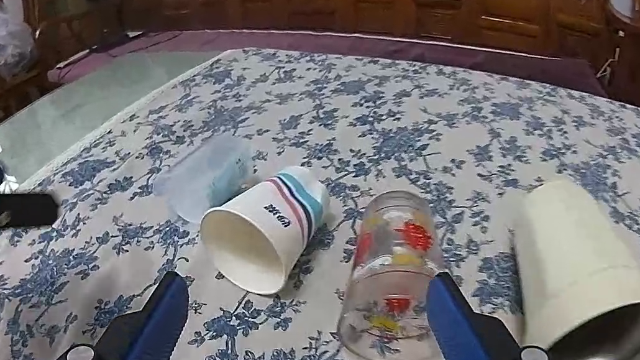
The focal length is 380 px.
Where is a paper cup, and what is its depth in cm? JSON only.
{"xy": [255, 237], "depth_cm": 24.6}
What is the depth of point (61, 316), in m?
0.246
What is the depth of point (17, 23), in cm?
137.1
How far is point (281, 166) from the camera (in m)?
0.398
